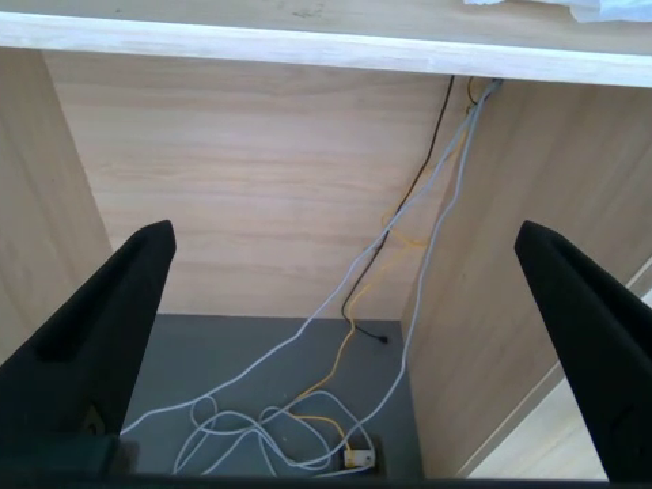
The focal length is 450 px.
Which is further off, the surface at (390,78) or the surface at (594,30)?

the surface at (390,78)

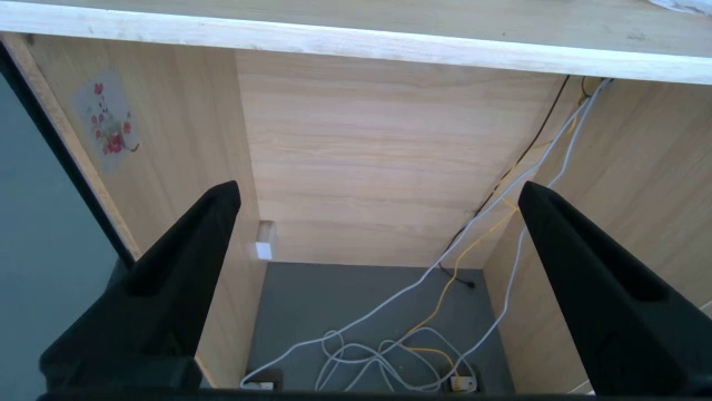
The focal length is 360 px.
Which is further off, the surface at (611,305) or the surface at (285,283)?

the surface at (285,283)

